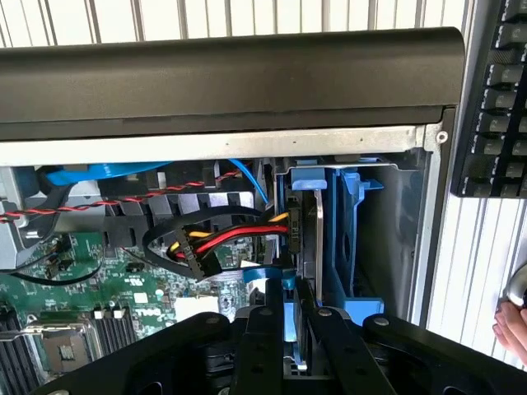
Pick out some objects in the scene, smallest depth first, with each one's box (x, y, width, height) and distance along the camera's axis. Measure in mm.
- blue flat cable: [47, 161, 124, 25], 151 mm
- blue flat cable: [229, 159, 39, 46], 191 mm
- black keyboard: [451, 0, 76, 198], 280 mm
- green motherboard: [0, 233, 250, 106], 340 mm

